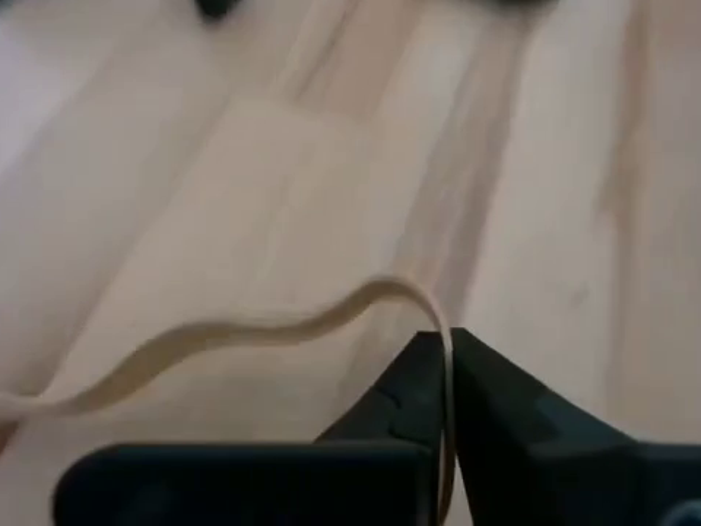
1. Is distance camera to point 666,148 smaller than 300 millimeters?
Yes.
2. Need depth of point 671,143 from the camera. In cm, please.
16.6 centimeters.
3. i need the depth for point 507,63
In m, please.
0.180 meters.
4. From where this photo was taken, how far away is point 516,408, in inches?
2.5 inches.
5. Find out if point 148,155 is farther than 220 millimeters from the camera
No.
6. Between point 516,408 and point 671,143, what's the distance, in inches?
6.1 inches.
